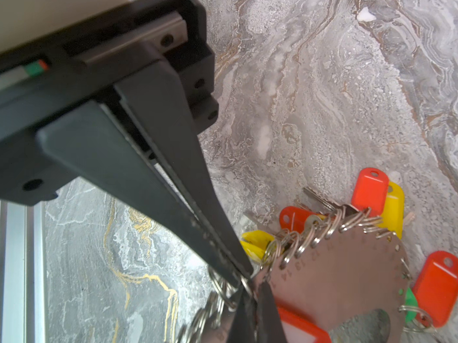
For a grab at the centre of this view, which way would the grab be too far relative to the red tag at <439, 283>, left or right?

left

Which way does the red tag at <439, 283> travel if it's shoved outward, away from the photo's middle, right or left?

right

If someone behind the camera can't find the yellow tag at <393, 206>, should I say check to the right or left of the orange tag at <309, 340>?

right

If the photo were rotated 90 degrees clockwise, which would be further right: the red tag at <439, 283> or the orange tag at <309, 340>?

the red tag

If a robot misplaced the orange tag at <309, 340> onto the green tag at <411, 300>'s location, which direction in the image fixes it, right or left?

left

